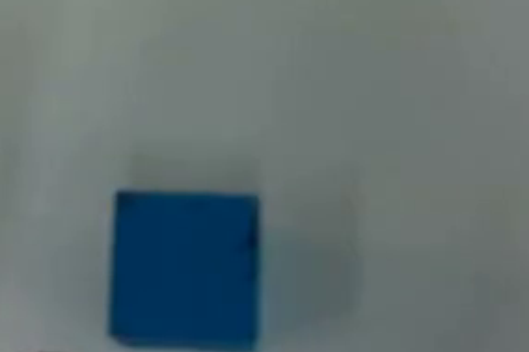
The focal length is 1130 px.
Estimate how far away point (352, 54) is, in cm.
44.7
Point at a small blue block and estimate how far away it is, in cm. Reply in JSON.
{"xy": [189, 248], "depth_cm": 37.6}
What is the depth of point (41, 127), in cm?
44.8
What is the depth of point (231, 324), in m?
0.366
